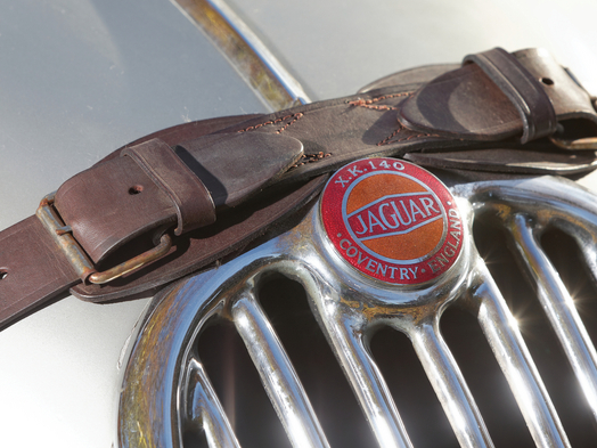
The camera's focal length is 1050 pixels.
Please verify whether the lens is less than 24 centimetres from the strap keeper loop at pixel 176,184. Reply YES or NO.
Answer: NO
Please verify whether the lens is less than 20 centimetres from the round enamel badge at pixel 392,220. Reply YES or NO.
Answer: NO
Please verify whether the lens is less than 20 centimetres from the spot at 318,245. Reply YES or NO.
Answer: NO
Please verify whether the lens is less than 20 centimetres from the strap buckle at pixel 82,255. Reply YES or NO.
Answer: NO
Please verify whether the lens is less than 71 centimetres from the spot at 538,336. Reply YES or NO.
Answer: YES
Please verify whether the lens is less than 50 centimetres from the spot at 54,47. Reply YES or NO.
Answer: YES
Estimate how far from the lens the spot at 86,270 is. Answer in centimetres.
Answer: ~33.8 centimetres
